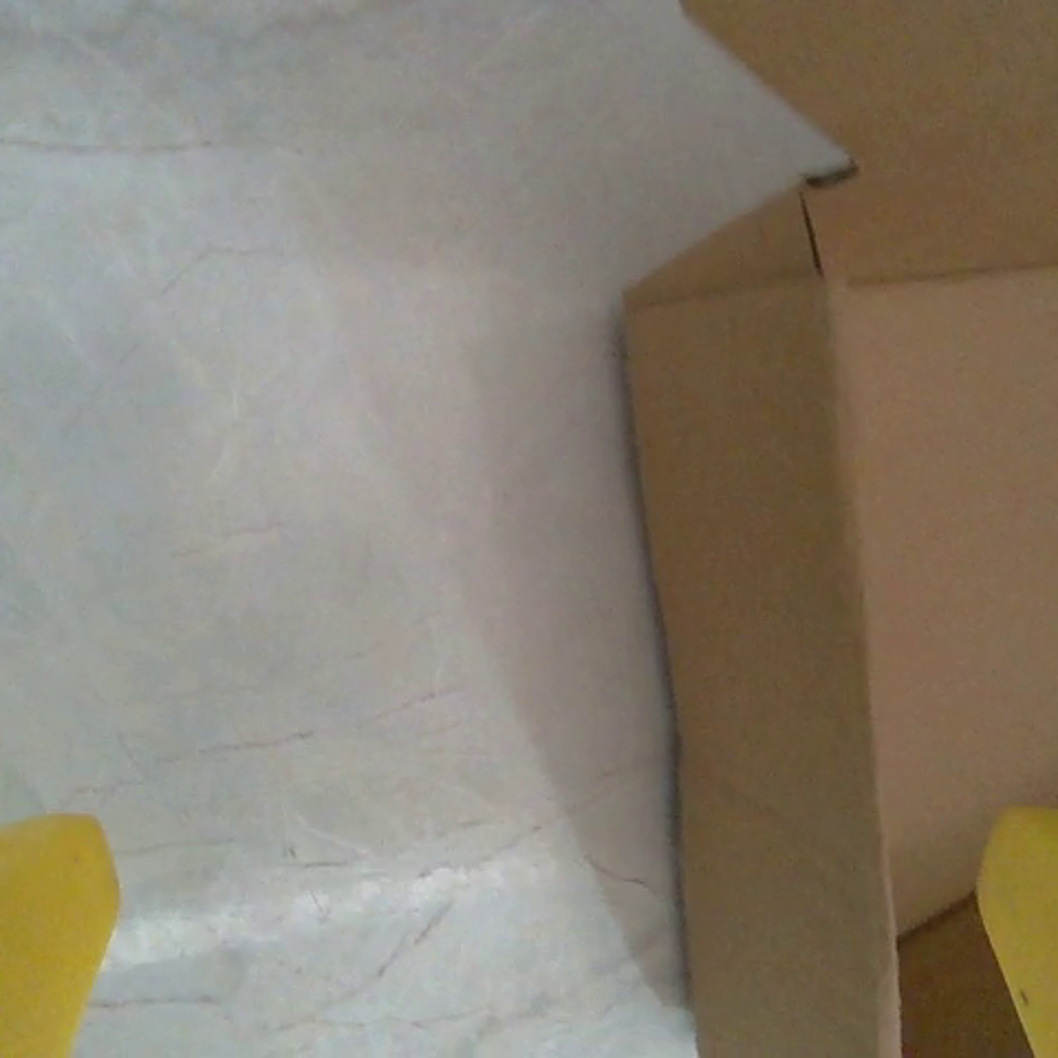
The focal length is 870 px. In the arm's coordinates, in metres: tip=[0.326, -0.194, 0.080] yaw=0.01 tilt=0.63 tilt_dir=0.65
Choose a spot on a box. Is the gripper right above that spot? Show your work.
Box: pixel (944, 391)
Spot straight below the gripper: (362, 715)
Offset right in the picture ≈ 0.139 m
Offset up in the picture ≈ 0.056 m
Picture right, in the arm's axes = (cos(yaw), sin(yaw)) = (cos(0.01), sin(0.01)) = (1.000, 0.010)
Picture up, in the arm's axes = (-sin(yaw), cos(yaw)) = (-0.010, 1.000)
Move = offset right × picture right + offset up × picture up = 0.139 × (1.000, 0.010) + 0.056 × (-0.010, 1.000) = (0.138, 0.057) m
Target = tip + move = (0.326, -0.194) + (0.138, 0.057) = (0.464, -0.137) m
Length of the move = √(0.138² + 0.057²) = 0.149 m
Lined up (within 0.02 m)? 0.149 ≥ 0.02, so no
